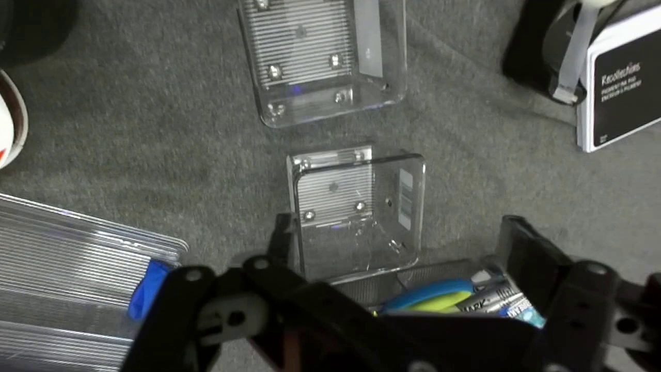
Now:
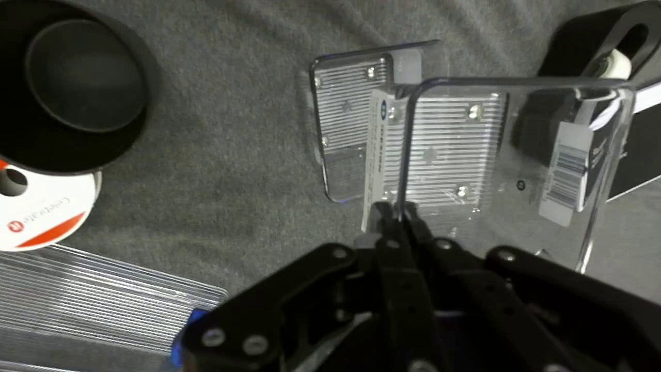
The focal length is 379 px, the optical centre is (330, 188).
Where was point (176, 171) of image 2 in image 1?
[111, 108]
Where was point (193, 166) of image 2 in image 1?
[130, 102]
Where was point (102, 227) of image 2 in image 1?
[36, 171]
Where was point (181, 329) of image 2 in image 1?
[138, 286]
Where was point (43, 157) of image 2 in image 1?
out of view
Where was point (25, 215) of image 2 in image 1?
out of view
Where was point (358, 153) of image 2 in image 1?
[318, 86]
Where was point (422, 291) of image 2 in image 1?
on the gripper
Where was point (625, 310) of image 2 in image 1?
on the gripper
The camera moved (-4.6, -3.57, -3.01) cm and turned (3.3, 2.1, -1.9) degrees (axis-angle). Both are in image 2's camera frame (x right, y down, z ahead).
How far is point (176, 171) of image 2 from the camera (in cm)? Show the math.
Match in image 1: (111, 108)
Lens distortion: small
Corrected for the turn = (111, 108) rotated by (-3.3, -2.1, 1.9) degrees = (97, 122)
Parallax in x = 97 - 176 = -79 px
Pixels from centre = 97 - 330 = -233 px
Depth = (focal length * move right - pixels from centre * move ahead) / parallax = (379 * (-4.6) - (-233) * (-3.01)) / (-79) = (-1743.4 - 701.33) / (-79) = -2444.73 / (-79) = 30.9 cm
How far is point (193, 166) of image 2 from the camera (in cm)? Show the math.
Match in image 1: (130, 102)
Lens distortion: small
Corrected for the turn = (130, 102) rotated by (-3.3, -2.1, 1.9) degrees = (117, 116)
Parallax in x = 117 - 193 = -76 px
Pixels from centre = 117 - 330 = -213 px
Depth = (focal length * move right - pixels from centre * move ahead) / parallax = (379 * (-4.6) - (-213) * (-3.01)) / (-76) = (-1743.4 - 641.13) / (-76) = -2384.53 / (-76) = 31.4 cm
